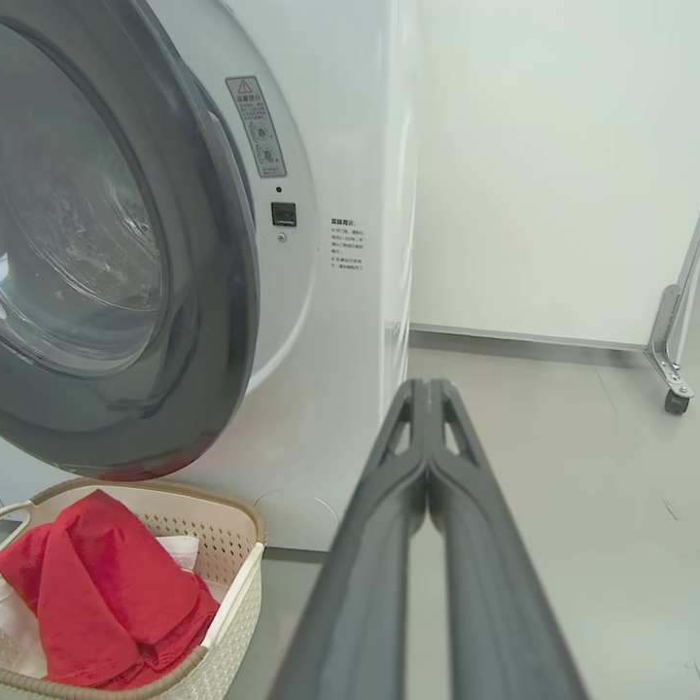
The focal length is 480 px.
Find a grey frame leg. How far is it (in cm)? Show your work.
Location: (665, 366)
Endpoints: (661, 299), (673, 413)
Apparent size = √((673 - 661)² + (413 - 299)²) = 115 px
Physical size ≈ 23.5 cm
Distance = focal length · physical size / apparent size = 480 · 23.5 / 115 = 98.1 cm
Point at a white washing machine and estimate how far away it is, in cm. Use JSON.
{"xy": [39, 113], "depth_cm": 38.4}
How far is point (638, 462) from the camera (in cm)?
79.4
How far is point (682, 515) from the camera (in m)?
0.690
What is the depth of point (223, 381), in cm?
32.6
